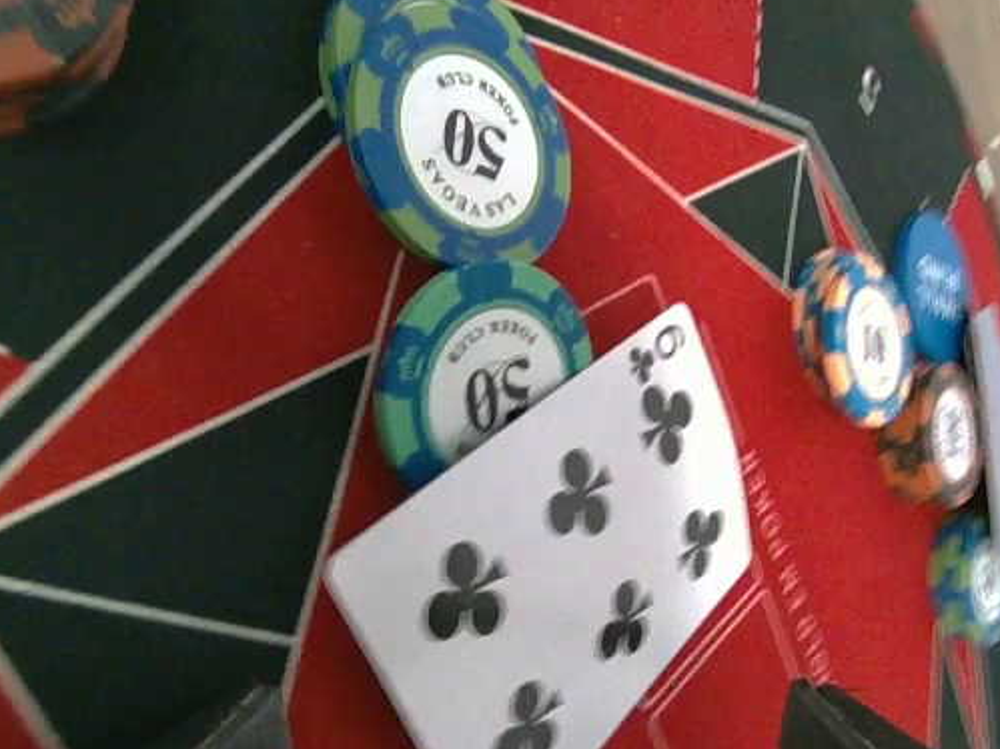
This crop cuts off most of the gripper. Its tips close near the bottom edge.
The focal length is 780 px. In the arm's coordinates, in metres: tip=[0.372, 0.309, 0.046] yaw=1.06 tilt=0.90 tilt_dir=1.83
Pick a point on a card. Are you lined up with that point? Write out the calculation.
Card: at (518, 603)
Spot straight below the gripper: (438, 707)
Error right in the picture ≈ 0.013 m
Error up in the picture ≈ 0.014 m
Picture right, in the arm's axes = (cos(yaw), sin(yaw)) = (cos(1.06), sin(1.06)) = (0.489, 0.872)
Picture up, in the arm's axes = (-sin(yaw), cos(yaw)) = (-0.872, 0.489)
Move = error right × picture right + error up × picture up = 0.013 × (0.489, 0.872) + 0.014 × (-0.872, 0.489) = (-0.006, 0.018) m
Goal = tip + move = (0.372, 0.309) + (-0.006, 0.018) = (0.366, 0.327) m
Length of the move = √((-0.006)² + 0.018²) = 0.019 m
Lined up (within 0.02 m)? 0.019 < 0.02, so yes
